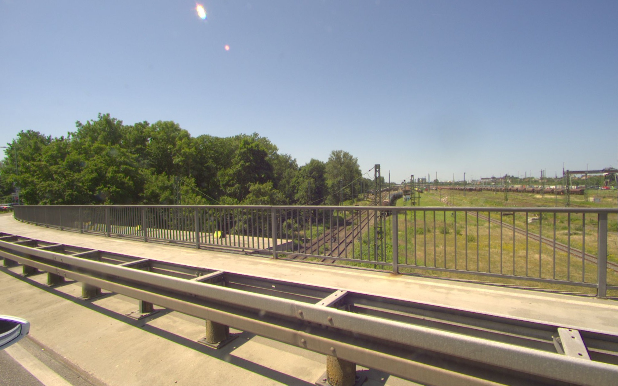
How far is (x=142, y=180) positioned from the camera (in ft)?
162

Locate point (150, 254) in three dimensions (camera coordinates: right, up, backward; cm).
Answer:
(-354, -119, -703)

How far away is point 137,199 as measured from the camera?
163ft

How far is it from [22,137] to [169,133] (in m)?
23.2

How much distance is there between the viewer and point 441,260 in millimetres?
40335

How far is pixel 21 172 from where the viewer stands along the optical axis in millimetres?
40081

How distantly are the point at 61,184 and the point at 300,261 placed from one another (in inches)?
1173

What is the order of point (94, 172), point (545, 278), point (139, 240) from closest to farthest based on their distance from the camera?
1. point (139, 240)
2. point (545, 278)
3. point (94, 172)

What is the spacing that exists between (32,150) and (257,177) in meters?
36.2

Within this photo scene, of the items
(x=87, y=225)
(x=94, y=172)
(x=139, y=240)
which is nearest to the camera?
(x=139, y=240)

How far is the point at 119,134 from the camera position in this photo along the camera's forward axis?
193 feet

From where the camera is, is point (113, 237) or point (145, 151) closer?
point (113, 237)

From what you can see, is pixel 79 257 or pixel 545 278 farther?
pixel 545 278

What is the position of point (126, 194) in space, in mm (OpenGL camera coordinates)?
(-25178, 537, -43531)

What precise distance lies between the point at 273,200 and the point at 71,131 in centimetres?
4028

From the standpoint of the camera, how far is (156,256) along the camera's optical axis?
22.1ft

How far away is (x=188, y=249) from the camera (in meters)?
7.40

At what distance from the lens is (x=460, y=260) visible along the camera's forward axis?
39.9 meters

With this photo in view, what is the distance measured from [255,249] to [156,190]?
47.5 metres

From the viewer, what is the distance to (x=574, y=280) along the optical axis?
30.5 metres

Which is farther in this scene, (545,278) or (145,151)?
(145,151)

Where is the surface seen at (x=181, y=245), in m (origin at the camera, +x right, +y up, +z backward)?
(-3.21, -1.12, -7.93)

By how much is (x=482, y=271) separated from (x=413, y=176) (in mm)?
30452
